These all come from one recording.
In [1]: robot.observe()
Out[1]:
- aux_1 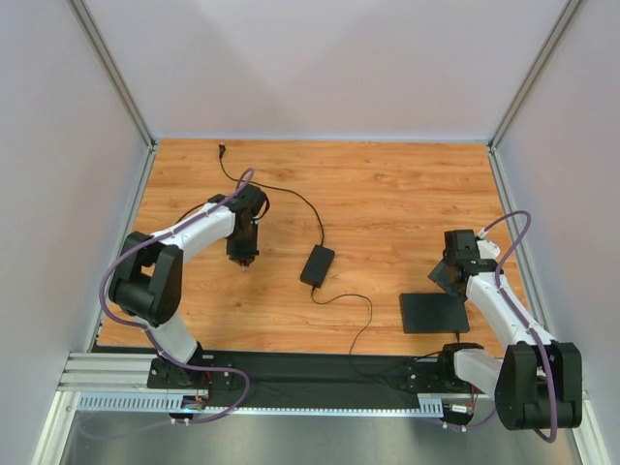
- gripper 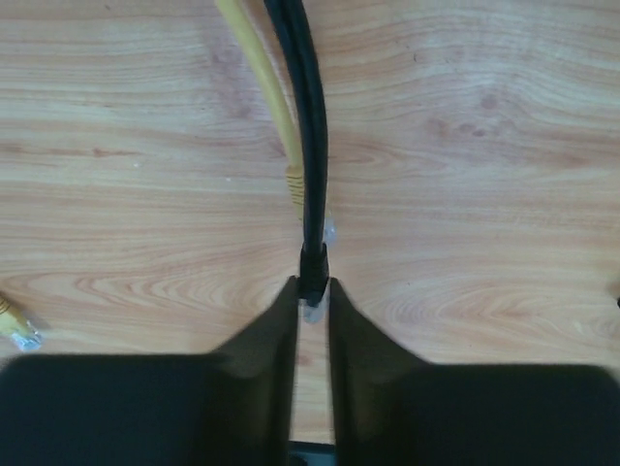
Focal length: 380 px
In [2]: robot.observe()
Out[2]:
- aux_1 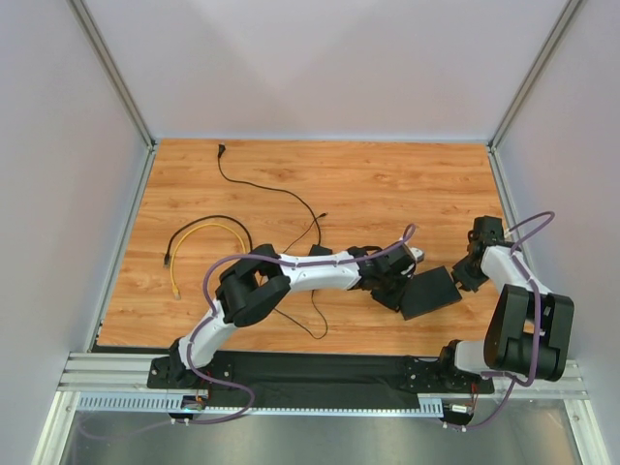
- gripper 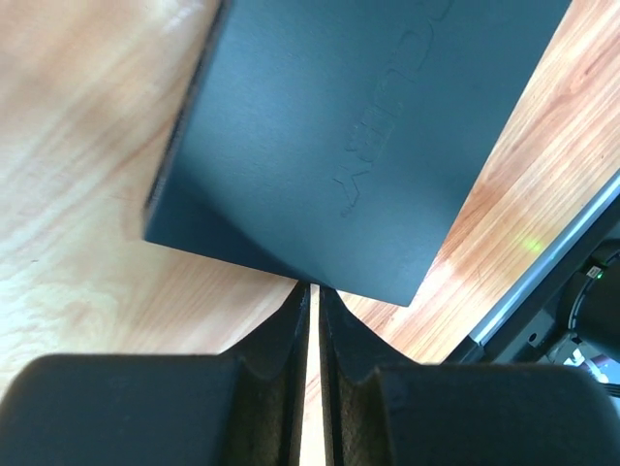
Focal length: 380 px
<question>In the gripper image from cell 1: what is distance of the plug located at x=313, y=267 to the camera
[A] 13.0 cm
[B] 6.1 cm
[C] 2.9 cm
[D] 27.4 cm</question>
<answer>A</answer>
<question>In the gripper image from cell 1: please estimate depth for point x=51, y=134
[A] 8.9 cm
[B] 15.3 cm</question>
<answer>B</answer>
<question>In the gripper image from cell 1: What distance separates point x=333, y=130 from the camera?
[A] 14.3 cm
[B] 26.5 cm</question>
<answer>A</answer>
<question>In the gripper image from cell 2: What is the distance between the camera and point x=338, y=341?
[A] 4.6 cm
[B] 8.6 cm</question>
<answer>B</answer>
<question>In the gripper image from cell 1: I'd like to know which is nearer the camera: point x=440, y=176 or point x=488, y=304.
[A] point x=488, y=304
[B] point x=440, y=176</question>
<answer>B</answer>
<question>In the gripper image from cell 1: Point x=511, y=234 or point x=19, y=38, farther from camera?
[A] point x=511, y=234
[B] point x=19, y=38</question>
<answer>A</answer>
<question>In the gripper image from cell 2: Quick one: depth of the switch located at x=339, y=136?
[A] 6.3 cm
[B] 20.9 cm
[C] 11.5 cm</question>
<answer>C</answer>
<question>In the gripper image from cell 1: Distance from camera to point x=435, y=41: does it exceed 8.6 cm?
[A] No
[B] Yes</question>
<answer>B</answer>
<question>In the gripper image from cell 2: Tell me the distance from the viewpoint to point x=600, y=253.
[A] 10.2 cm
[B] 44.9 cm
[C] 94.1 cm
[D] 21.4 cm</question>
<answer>D</answer>
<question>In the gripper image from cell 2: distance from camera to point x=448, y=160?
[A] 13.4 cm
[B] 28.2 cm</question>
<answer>A</answer>
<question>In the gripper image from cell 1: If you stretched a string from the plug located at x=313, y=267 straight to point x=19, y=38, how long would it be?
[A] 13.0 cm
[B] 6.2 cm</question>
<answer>A</answer>
